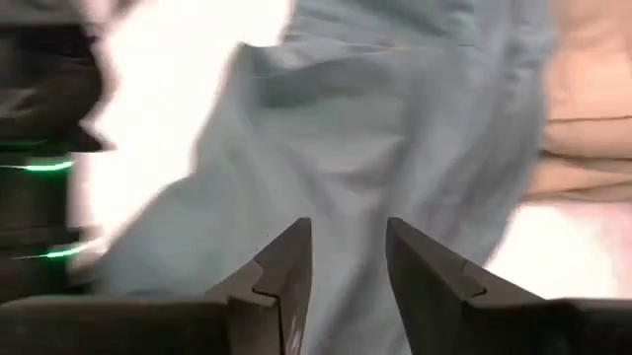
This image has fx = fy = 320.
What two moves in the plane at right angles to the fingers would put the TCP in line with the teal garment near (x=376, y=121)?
0.035 m to the right / 0.011 m up.

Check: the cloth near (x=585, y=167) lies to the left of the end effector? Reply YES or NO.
NO.

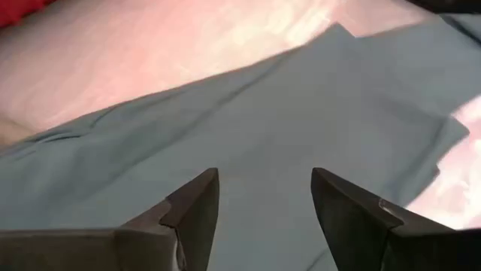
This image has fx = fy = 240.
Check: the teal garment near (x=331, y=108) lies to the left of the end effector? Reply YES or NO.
NO.

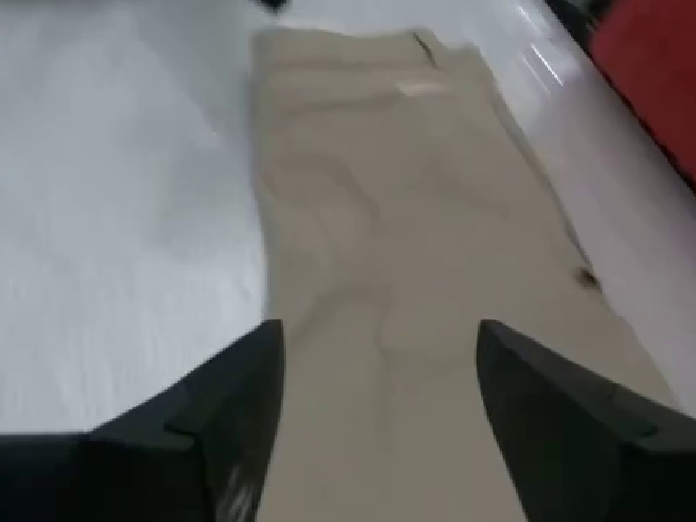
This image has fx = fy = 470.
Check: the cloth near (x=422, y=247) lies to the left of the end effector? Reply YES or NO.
NO.

